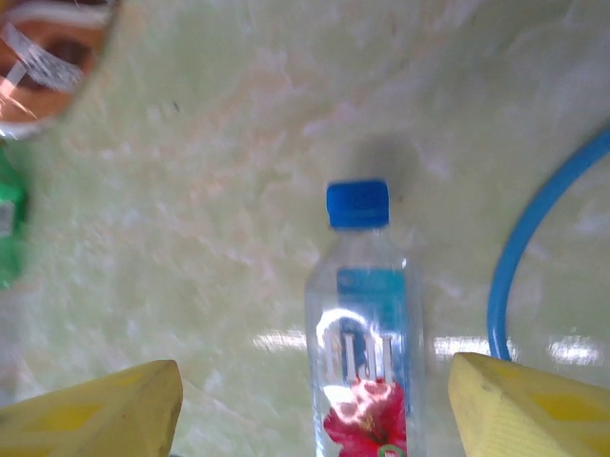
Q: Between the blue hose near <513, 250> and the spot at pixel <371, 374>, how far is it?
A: About 94 millimetres.
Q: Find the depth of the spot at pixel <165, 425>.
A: About 85 millimetres.
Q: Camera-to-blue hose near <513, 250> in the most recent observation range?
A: About 186 millimetres.
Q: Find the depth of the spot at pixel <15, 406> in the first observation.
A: About 70 millimetres.
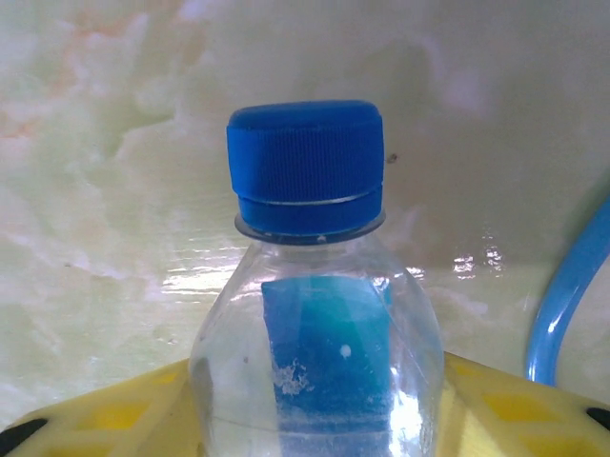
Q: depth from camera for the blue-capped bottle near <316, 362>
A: About 72 millimetres.
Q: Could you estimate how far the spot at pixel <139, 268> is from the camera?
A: About 137 millimetres.
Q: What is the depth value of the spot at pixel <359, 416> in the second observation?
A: About 73 millimetres.
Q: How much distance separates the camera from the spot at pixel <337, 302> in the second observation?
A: About 73 millimetres.
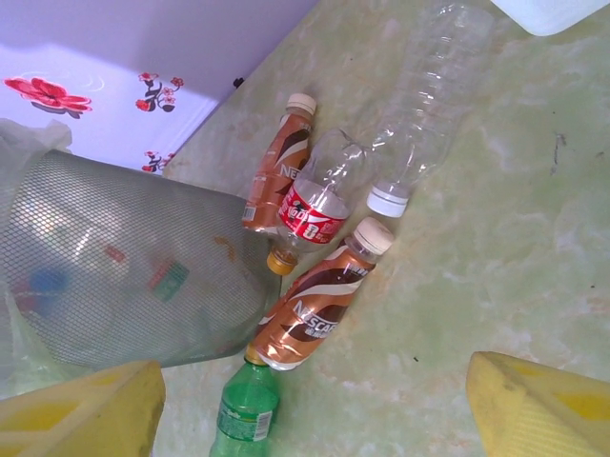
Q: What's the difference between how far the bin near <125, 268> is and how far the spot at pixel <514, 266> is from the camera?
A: About 90 millimetres.
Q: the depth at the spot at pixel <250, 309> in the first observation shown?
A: About 258 millimetres.
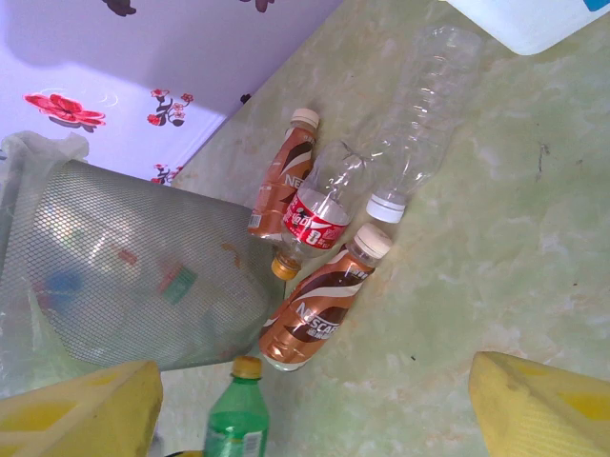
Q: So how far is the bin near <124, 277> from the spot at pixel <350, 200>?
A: About 224 millimetres.
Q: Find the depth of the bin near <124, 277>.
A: About 346 millimetres.
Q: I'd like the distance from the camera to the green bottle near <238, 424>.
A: About 350 millimetres.
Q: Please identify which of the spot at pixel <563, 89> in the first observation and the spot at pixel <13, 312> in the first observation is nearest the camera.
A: The spot at pixel <563, 89> in the first observation.
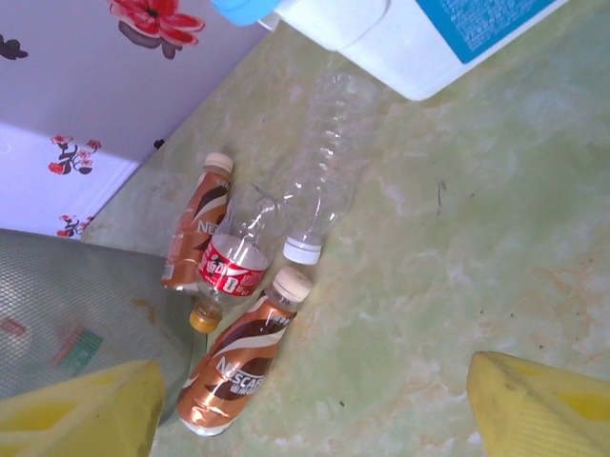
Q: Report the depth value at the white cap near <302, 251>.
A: About 317 millimetres.
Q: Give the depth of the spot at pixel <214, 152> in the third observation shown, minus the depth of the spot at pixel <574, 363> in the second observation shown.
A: 516 millimetres.
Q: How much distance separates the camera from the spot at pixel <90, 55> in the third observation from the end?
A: About 537 millimetres.
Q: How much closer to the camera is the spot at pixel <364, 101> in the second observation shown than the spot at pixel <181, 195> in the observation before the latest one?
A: 335 millimetres.
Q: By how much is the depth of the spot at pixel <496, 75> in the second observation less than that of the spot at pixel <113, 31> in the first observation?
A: 175 millimetres.
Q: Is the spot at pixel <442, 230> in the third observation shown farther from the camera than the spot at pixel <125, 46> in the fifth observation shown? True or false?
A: False.
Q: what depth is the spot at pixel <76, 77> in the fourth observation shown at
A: About 573 millimetres.
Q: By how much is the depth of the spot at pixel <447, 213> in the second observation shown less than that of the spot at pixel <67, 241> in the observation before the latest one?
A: 204 millimetres.
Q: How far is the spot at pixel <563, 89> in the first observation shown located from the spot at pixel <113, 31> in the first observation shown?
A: About 292 millimetres.
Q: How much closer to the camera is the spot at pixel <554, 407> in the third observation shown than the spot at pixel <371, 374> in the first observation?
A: 113 millimetres.
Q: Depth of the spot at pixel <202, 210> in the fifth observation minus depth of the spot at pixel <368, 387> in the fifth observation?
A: About 123 millimetres.
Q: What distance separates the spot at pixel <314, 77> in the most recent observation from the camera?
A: About 386 millimetres.
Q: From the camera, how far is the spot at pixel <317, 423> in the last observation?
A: About 307 millimetres.
